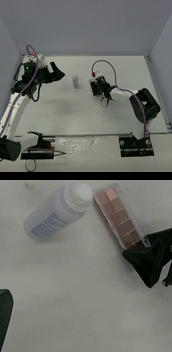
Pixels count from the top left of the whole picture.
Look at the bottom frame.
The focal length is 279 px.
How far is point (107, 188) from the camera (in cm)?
47.5
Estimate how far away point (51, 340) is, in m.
0.408
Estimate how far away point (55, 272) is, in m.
0.426
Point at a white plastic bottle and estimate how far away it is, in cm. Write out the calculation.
Pixel: (57, 214)
Endpoints: (47, 198), (70, 223)
Size in the image = √((70 - 47)² + (223 - 198)²) = 34 px
Real size ≈ 4.0 cm
Distance = focal length × real size / size in the image = 279 × 4.0 / 34 = 32.8 cm
